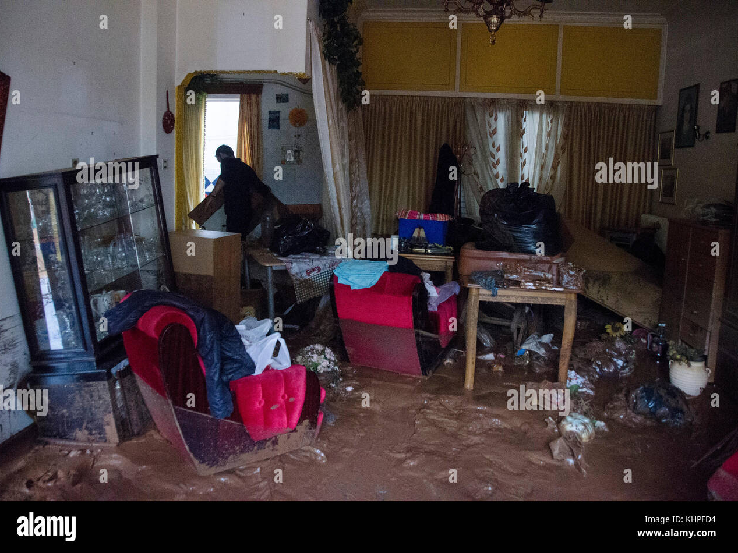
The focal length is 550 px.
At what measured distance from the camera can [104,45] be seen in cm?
391

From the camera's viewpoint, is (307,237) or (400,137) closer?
(307,237)

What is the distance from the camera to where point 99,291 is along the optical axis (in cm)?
361

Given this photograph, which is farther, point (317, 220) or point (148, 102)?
point (317, 220)

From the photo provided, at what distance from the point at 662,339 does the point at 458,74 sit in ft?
14.8

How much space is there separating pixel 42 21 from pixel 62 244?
53.2 inches

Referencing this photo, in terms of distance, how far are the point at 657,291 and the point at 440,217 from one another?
7.47 ft

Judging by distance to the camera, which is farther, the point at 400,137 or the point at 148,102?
the point at 400,137

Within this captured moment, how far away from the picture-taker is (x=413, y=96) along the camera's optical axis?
7831 mm

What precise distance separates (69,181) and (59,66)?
84cm

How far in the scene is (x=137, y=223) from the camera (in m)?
4.31

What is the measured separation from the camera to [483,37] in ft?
25.2

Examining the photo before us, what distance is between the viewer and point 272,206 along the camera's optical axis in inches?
236

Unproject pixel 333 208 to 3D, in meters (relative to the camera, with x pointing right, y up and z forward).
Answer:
(-0.35, 0.66, 5.36)

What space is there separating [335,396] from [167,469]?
137 centimetres

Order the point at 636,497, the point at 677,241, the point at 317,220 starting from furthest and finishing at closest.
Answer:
the point at 317,220, the point at 677,241, the point at 636,497

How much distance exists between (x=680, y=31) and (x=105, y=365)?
753cm

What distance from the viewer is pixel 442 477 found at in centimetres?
308

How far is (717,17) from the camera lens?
19.5ft

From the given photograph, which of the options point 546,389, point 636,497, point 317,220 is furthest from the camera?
point 317,220

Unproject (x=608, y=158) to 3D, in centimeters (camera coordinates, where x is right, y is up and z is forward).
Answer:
(332, 163, 766)

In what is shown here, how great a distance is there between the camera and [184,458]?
3.18 meters

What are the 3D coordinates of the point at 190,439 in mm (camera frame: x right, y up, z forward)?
(-900, -822, 2777)
